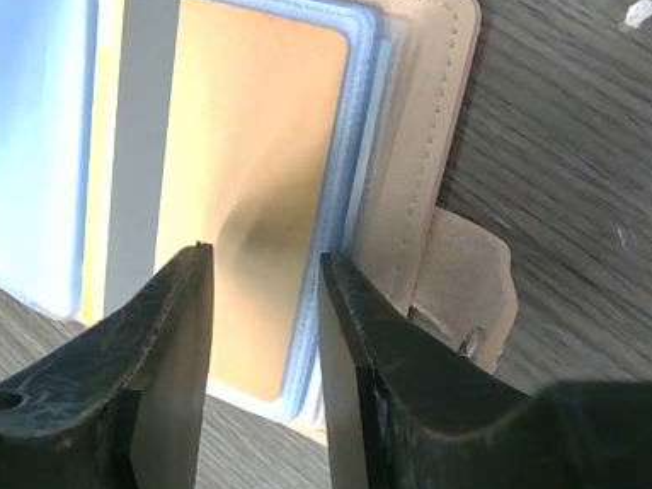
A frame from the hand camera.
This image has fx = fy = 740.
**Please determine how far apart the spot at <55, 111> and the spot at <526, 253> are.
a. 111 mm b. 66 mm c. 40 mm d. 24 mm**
a

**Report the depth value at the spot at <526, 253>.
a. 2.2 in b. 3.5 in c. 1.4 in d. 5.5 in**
d

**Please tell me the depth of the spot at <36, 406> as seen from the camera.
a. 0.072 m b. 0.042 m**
a

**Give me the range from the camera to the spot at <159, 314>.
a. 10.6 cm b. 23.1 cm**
a

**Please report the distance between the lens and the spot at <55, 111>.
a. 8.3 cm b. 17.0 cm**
b

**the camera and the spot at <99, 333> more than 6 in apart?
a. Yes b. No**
b

